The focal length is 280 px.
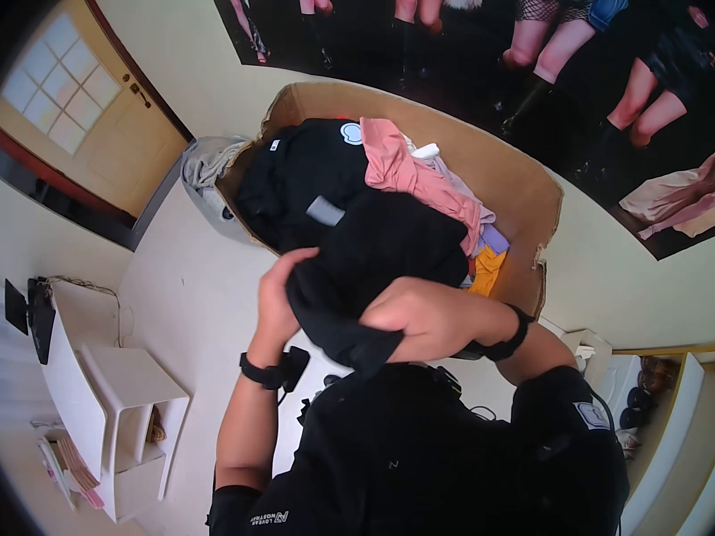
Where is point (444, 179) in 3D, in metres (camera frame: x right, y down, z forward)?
(0.223, -0.231, 0.661)

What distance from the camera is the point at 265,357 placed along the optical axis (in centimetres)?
32.7

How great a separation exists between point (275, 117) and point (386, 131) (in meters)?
0.324

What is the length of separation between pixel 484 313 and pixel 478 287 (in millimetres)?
649

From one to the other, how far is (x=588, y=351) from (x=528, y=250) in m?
1.006

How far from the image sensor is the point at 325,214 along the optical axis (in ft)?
1.914

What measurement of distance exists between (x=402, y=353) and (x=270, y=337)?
0.192 meters

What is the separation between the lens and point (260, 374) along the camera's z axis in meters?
0.326

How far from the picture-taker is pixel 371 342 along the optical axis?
0.667ft

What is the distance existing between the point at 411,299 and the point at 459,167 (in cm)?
66.1

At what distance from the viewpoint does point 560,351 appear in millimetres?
275

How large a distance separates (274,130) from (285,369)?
672mm

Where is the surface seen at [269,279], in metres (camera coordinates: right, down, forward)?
(-0.110, 0.014, 0.332)

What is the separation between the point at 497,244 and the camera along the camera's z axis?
807 millimetres

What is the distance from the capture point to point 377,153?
0.612 m

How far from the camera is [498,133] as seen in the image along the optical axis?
0.520m

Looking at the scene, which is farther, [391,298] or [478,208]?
[478,208]

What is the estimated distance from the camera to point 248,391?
31.7 centimetres

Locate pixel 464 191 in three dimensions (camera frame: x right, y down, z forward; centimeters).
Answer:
(30.3, -22.2, 73.1)
